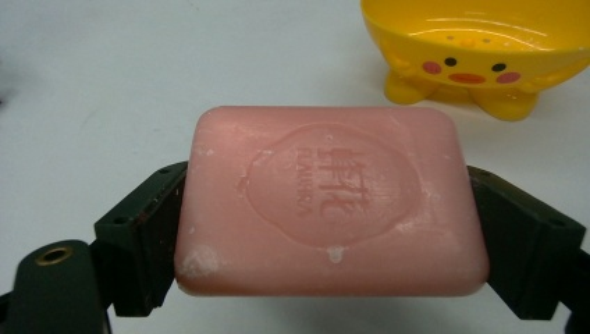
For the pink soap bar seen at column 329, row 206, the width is 5 cm.
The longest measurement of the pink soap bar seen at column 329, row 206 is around 8 cm.
